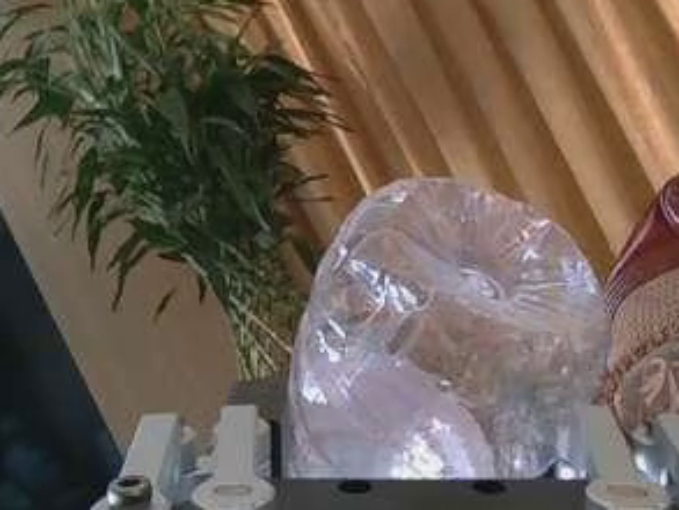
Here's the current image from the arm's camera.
How far from the camera would you say the surface at x=100, y=369 is?
=> about 9.3 feet
How far is the surface at x=585, y=232 from me, looking through this camera?
=> about 7.8 feet
Is it more than 20 feet from the camera to the surface at x=214, y=325?
=> no
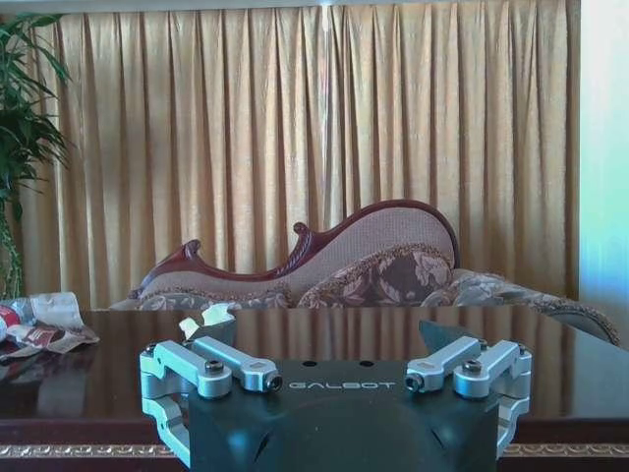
How far from the camera would you say the surface at x=167, y=235 is?
=> about 8.3 feet
How far is the surface at x=611, y=273 from me, looking through this camera?
=> about 6.1 feet
Is it more than 4 feet from the camera to the surface at x=124, y=263?
=> yes
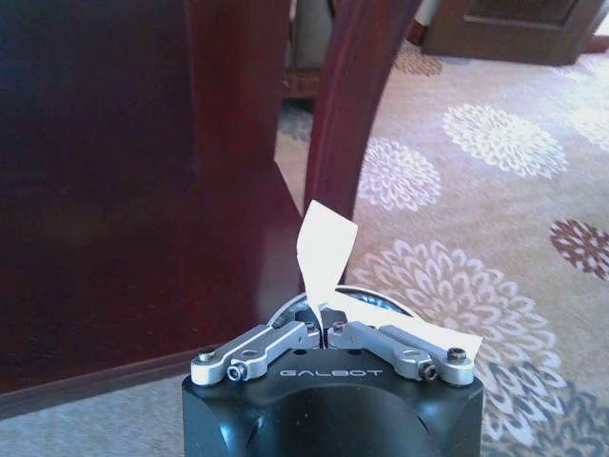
How far from the camera would you say the surface at x=348, y=59 is?
=> about 1.2 feet
How far is the surface at x=34, y=394 from me, looking through this camera?
=> about 1.7 feet
Is it more than 5 feet from the camera to the surface at x=257, y=284?
=> no
